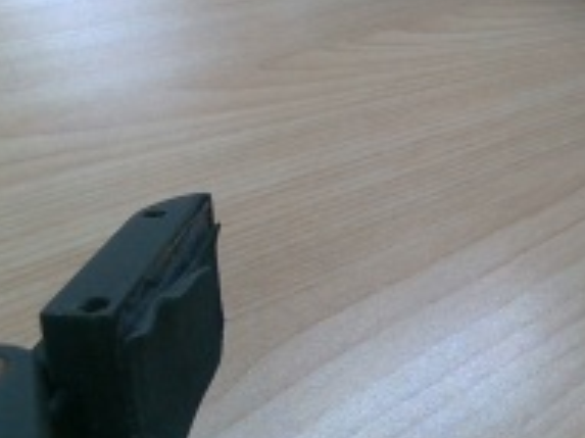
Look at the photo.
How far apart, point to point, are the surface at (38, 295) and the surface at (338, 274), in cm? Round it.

About 8 centimetres.

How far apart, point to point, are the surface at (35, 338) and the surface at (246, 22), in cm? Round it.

About 15 centimetres.

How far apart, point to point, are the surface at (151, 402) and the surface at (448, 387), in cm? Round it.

About 10 centimetres.

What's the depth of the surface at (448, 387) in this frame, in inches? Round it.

About 7 inches.

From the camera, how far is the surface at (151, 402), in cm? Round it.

About 8 centimetres.

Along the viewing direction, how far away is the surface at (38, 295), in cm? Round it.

About 18 centimetres.

